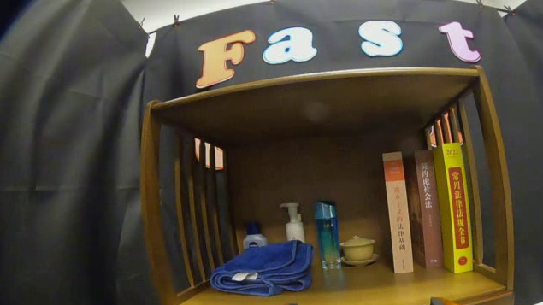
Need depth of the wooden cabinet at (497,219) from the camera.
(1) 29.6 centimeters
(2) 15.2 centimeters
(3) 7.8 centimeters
(1) 29.6 centimeters
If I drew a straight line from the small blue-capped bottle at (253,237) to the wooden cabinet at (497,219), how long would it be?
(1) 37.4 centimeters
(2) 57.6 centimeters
(2) 57.6 centimeters
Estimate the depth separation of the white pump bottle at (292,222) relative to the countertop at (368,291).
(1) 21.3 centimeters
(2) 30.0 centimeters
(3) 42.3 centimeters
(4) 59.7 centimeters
(2) 30.0 centimeters
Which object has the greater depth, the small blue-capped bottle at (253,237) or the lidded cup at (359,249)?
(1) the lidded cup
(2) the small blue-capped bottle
(2) the small blue-capped bottle
